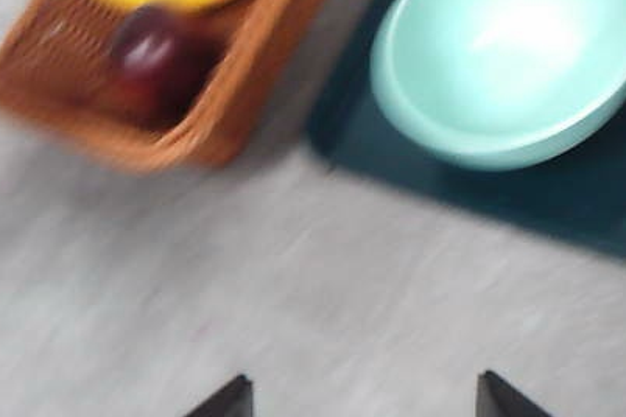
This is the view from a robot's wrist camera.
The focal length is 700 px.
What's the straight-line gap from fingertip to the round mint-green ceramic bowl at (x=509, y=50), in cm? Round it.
Distance from the claw tips to the round mint-green ceramic bowl at (x=509, y=50) is estimated at 29 cm.

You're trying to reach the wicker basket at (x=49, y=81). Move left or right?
In the photo, the wicker basket at (x=49, y=81) is found to the left of the gripper.

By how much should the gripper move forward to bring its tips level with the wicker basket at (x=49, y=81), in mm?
Moving straight along its axis, the tool tip reaches the level of the wicker basket at (x=49, y=81) after 363 mm.

